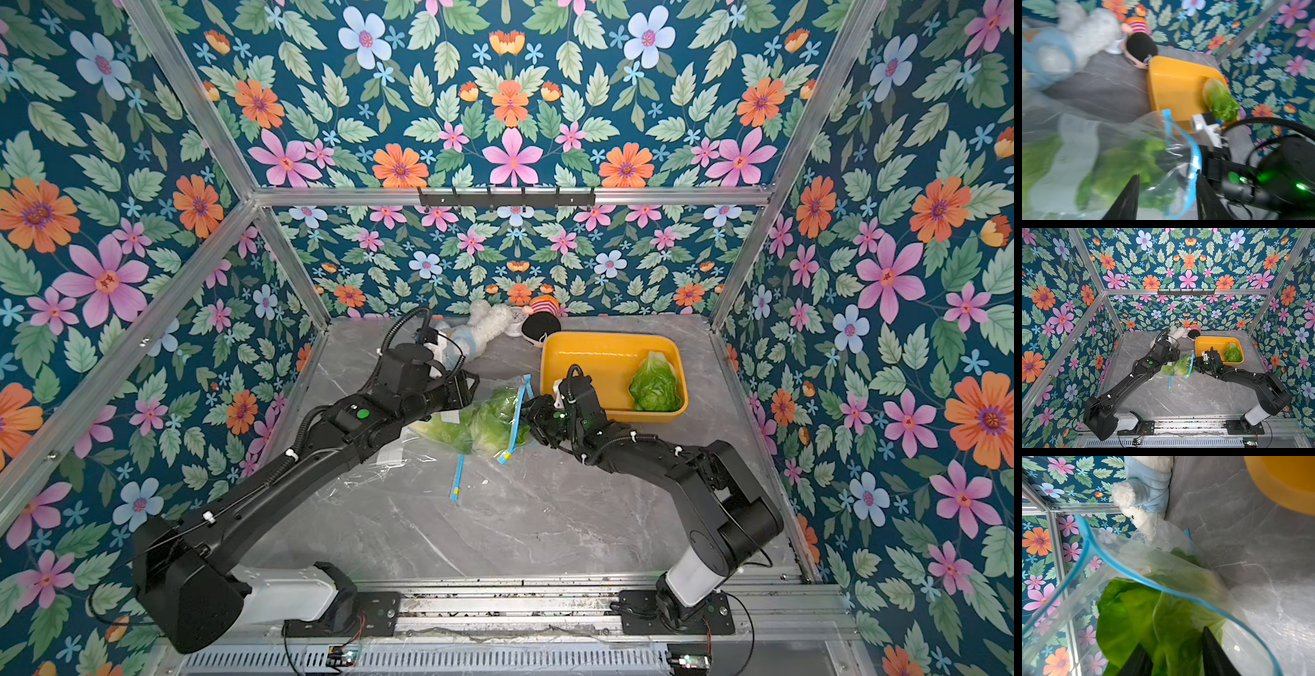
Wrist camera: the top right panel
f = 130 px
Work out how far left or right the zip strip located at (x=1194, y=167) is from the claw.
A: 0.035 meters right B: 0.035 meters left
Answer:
A
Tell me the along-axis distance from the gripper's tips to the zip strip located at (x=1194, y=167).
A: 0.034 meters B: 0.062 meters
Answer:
B
